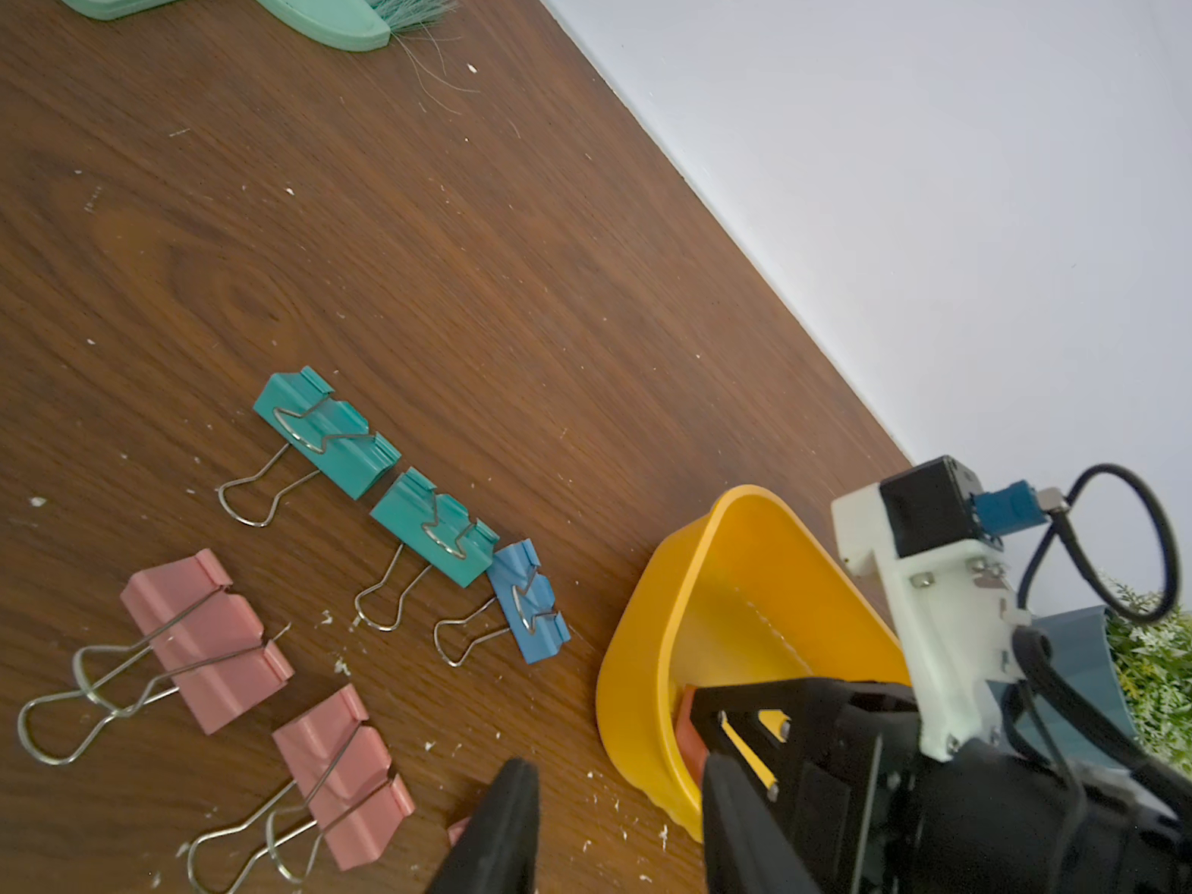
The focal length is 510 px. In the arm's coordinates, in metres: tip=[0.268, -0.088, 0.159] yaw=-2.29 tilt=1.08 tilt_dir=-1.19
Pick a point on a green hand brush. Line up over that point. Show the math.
Green hand brush: pixel (347, 16)
Going straight down, the gripper lands at: (377, 751)
Offset right in the picture ~ -0.082 m
Offset up in the picture ~ 0.346 m
Picture right, in the arm's axes = (cos(yaw), sin(yaw)) = (cos(-2.29), sin(-2.29)) = (-0.659, -0.752)
Picture up, in the arm's axes = (-sin(yaw), cos(yaw)) = (0.752, -0.659)
Move = offset right * picture right + offset up * picture up = -0.082 * (-0.659, -0.752) + 0.346 * (0.752, -0.659) = (0.314, -0.166) m
Target = tip + move = (0.268, -0.088) + (0.314, -0.166) = (0.582, -0.254) m
Length of the move = sqrt(0.314**2 + (-0.166)**2) = 0.355 m
Lined up already (within 0.02 m)? 0.355 >= 0.02, so no
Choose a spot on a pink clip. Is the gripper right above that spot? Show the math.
Pink clip: pixel (221, 630)
Going straight down, the gripper lands at: (377, 751)
Offset right in the picture ~ -0.058 m
Offset up in the picture ~ 0.034 m
Picture right, in the arm's axes = (cos(yaw), sin(yaw)) = (cos(-2.29), sin(-2.29)) = (-0.659, -0.752)
Picture up, in the arm's axes = (-sin(yaw), cos(yaw)) = (0.752, -0.659)
Move = offset right * picture right + offset up * picture up = -0.058 * (-0.659, -0.752) + 0.034 * (0.752, -0.659) = (0.064, 0.021) m
Target = tip + move = (0.268, -0.088) + (0.064, 0.021) = (0.332, -0.067) m
Length of the move = sqrt(0.064**2 + 0.021**2) = 0.067 m
Lined up (within 0.02 m)? 0.067 >= 0.02, so no
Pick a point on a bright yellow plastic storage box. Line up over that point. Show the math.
Bright yellow plastic storage box: pixel (746, 607)
Going straight down, the gripper lands at: (377, 751)
Offset right in the picture ~ 0.226 m
Offset up in the picture ~ 0.077 m
Picture right, in the arm's axes = (cos(yaw), sin(yaw)) = (cos(-2.29), sin(-2.29)) = (-0.659, -0.752)
Picture up, in the arm's axes = (-sin(yaw), cos(yaw)) = (0.752, -0.659)
Move = offset right * picture right + offset up * picture up = 0.226 * (-0.659, -0.752) + 0.077 * (0.752, -0.659) = (-0.091, -0.221) m
Target = tip + move = (0.268, -0.088) + (-0.091, -0.221) = (0.177, -0.309) m
Length of the move = sqrt((-0.091)**2 + (-0.221)**2) = 0.239 m
Lined up already (within 0.02 m)? 0.239 >= 0.02, so no
